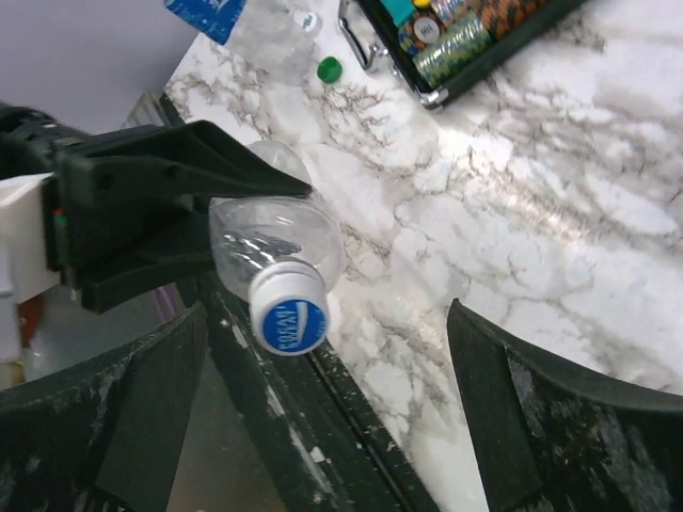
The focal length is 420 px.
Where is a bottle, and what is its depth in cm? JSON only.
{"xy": [279, 250], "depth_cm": 18.5}
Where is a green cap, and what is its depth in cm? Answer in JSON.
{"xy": [331, 66], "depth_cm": 50.8}
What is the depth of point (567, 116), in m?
0.364
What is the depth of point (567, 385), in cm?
7.6
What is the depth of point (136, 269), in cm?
22.1
